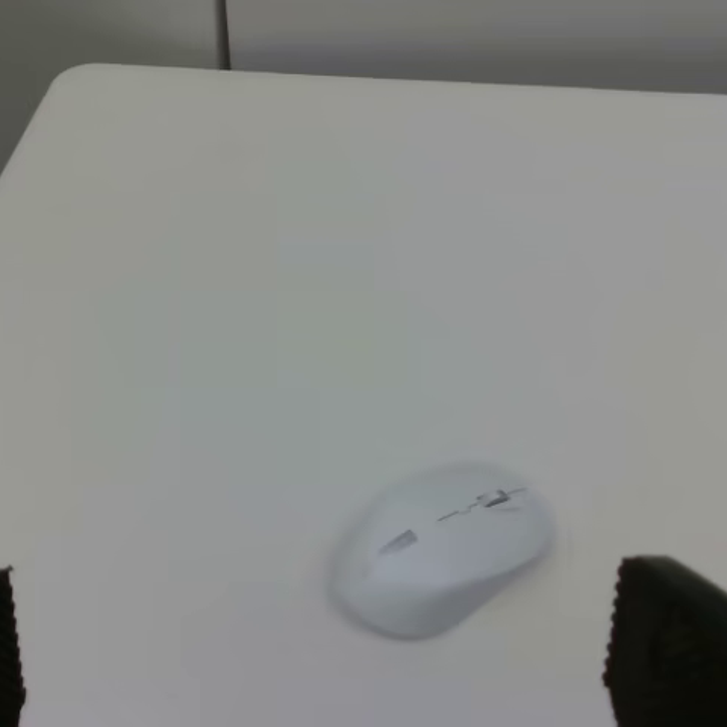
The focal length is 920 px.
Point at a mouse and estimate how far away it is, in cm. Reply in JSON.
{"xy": [444, 550], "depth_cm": 40.0}
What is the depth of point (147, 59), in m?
0.69
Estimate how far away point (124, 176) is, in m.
0.56
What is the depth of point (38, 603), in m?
0.38
